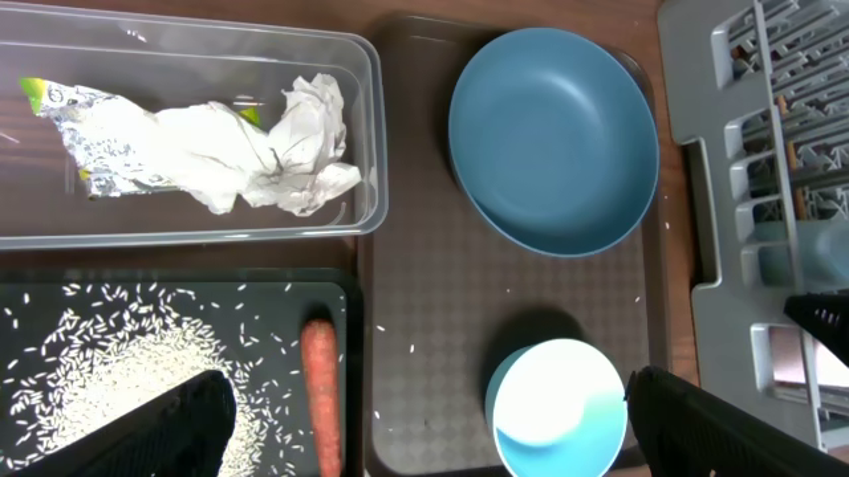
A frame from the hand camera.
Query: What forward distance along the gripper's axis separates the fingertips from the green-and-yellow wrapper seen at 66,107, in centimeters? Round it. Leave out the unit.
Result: 21
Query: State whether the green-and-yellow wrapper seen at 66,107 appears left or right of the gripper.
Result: left
